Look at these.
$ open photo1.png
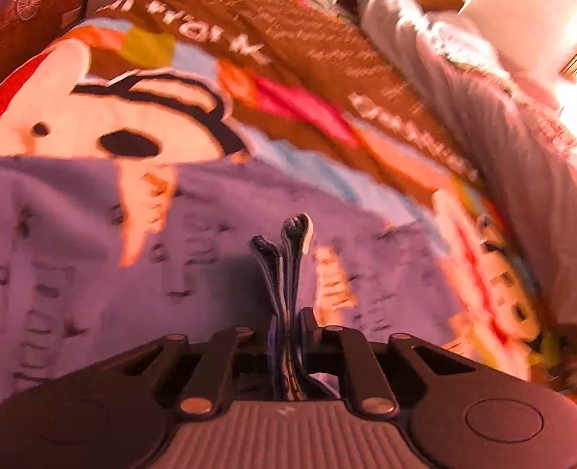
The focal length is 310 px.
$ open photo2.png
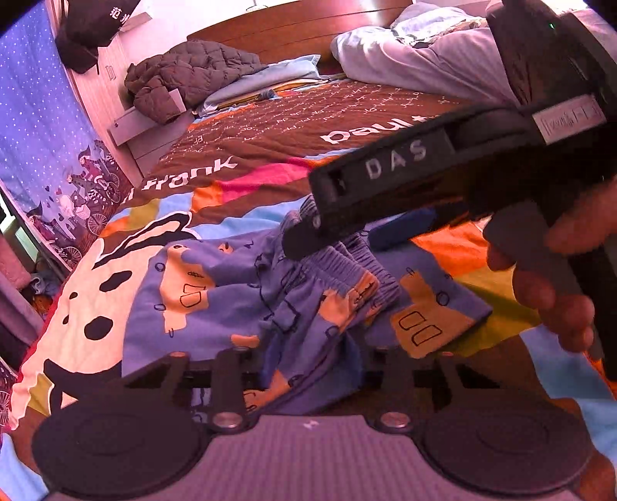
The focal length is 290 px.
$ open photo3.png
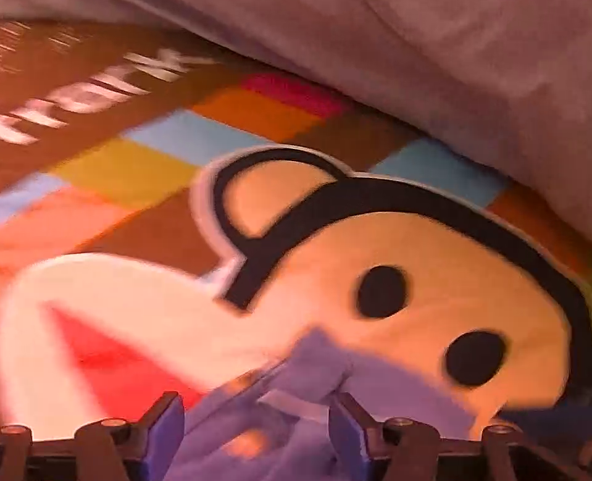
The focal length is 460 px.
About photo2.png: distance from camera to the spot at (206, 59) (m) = 1.14
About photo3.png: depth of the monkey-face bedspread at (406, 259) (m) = 0.27
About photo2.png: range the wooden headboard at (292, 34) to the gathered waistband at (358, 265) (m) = 1.81
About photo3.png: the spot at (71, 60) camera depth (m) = 0.41
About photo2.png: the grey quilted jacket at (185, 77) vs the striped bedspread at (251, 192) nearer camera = striped bedspread
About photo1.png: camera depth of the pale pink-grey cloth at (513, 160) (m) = 0.56
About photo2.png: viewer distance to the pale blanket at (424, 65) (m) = 0.61
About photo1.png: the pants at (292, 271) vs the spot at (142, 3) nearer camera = pants at (292, 271)
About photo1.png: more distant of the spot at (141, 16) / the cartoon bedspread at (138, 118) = spot at (141, 16)
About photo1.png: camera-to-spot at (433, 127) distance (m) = 0.68
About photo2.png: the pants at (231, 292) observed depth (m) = 0.17
